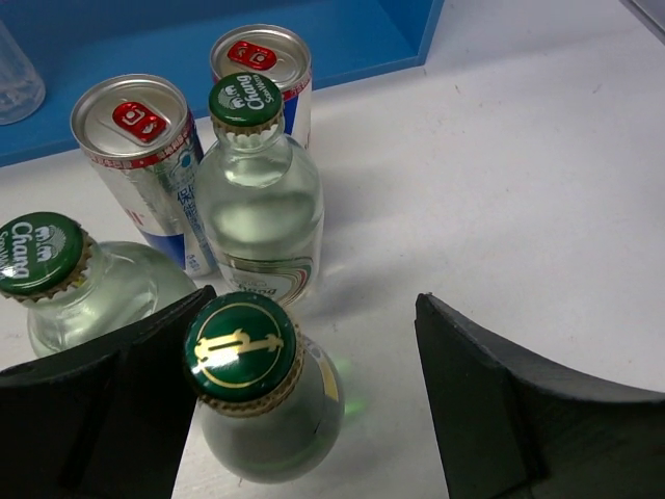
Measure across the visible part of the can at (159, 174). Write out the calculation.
Actual span ≈ 5.0 cm
Edge pixels: (118, 201), (201, 148)
Span in pixels = √((201 − 118)² + (201 − 148)²) = 98 px
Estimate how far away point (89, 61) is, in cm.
36.5
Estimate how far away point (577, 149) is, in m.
0.375
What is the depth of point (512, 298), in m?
0.304
